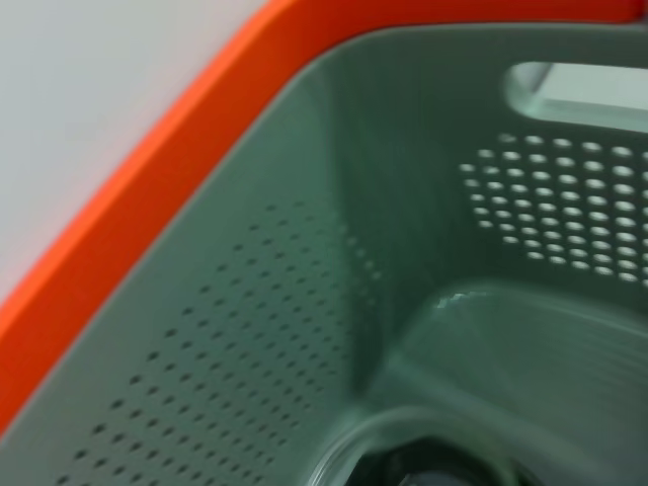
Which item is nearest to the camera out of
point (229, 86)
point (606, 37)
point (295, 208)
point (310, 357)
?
point (606, 37)

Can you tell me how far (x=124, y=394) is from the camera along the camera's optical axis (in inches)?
8.62

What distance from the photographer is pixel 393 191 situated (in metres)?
0.275

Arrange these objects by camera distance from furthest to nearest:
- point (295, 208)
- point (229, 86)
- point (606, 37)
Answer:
1. point (295, 208)
2. point (229, 86)
3. point (606, 37)

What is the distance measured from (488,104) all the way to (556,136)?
26 mm

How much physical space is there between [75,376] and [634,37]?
7.75 inches

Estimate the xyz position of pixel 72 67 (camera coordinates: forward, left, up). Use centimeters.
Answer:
(18.0, 7.1, 5.2)

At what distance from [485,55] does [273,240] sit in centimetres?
10.3

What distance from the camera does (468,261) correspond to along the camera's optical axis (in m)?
0.319

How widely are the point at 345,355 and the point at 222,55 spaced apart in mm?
164

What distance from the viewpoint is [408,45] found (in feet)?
0.706

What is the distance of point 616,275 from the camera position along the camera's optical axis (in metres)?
0.273

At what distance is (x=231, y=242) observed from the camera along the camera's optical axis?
0.756ft

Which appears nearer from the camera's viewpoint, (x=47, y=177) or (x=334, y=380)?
(x=47, y=177)

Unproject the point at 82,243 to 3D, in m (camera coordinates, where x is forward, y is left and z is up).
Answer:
(0.190, 0.072, 0.001)

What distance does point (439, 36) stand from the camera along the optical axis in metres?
0.208

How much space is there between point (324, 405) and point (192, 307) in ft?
0.373

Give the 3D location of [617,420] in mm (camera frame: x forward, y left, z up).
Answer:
(274, -132, -77)

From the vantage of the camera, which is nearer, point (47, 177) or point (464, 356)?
point (47, 177)

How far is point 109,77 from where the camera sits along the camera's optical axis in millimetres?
189

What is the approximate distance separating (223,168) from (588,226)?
0.150 metres

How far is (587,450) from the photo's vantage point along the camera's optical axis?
0.273 m

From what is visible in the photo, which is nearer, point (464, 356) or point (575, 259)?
point (575, 259)
